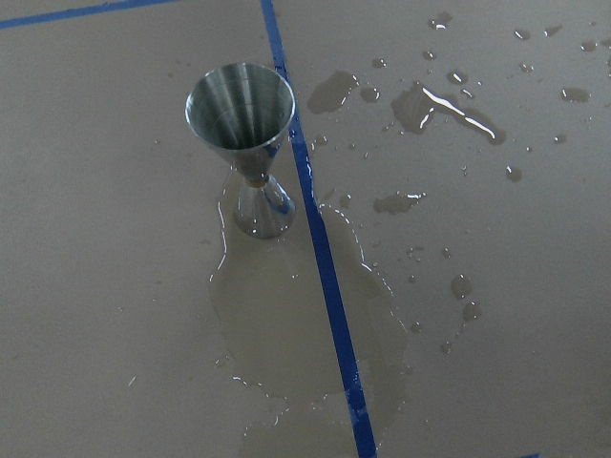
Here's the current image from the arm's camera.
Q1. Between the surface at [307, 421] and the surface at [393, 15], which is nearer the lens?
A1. The surface at [307, 421] sits closer.

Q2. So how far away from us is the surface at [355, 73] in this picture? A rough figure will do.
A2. Its depth is about 14 inches.

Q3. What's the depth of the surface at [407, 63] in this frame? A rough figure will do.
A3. Approximately 14 inches.

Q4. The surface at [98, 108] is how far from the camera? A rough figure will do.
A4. The surface at [98, 108] sits about 13 inches away.

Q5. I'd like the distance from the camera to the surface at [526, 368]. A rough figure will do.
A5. That's 10 inches.

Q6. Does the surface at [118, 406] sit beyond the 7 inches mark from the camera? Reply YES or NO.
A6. YES

